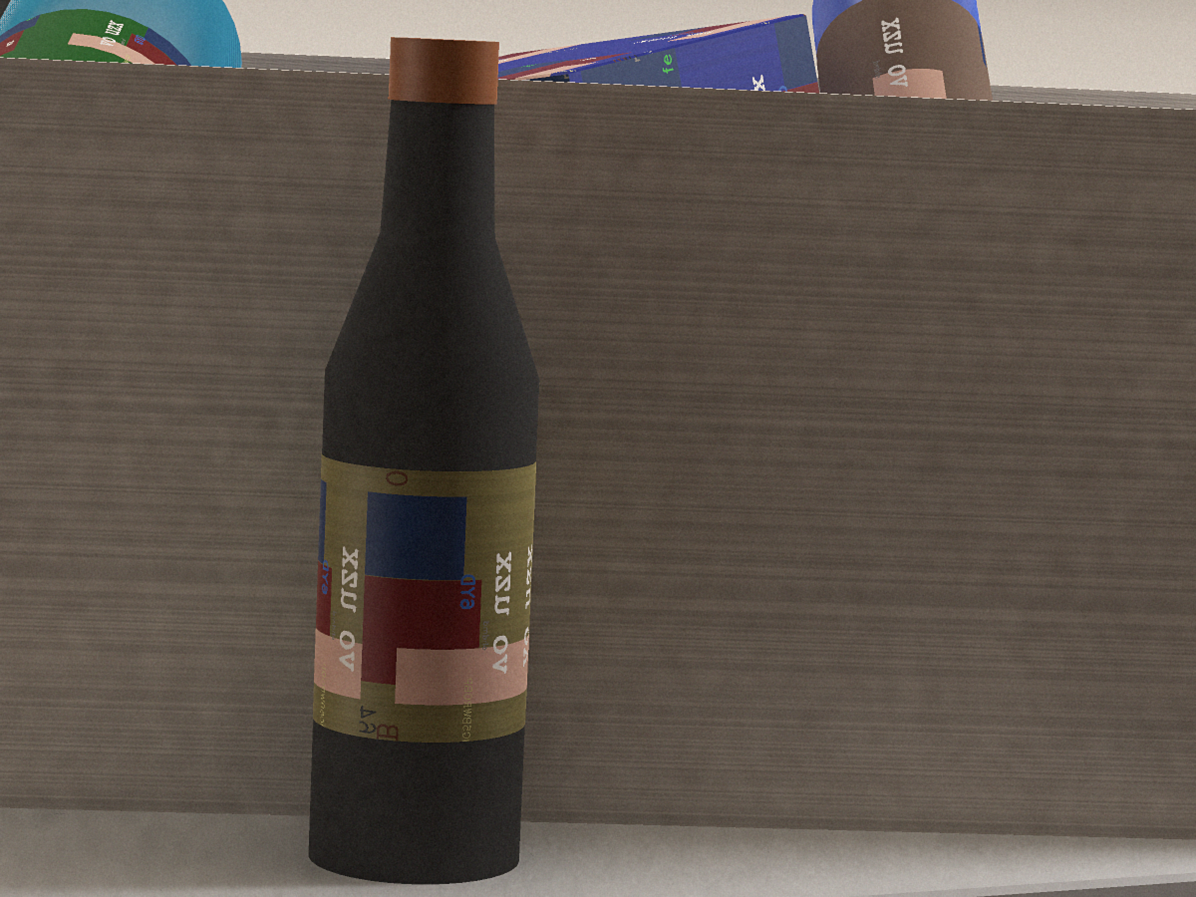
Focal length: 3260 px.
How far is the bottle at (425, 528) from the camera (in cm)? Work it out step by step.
Actual span ~ 23.1 cm
Edges: (412, 883), (445, 39)
Apparent span = sqrt((445 - 412)**2 + (883 - 39)**2) = 845 px
Distance = focal length * actual span / apparent span = 3260 * 23.1 / 845 = 89.1 cm
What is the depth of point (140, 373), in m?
0.949
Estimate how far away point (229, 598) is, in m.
0.959
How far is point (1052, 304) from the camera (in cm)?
96.5
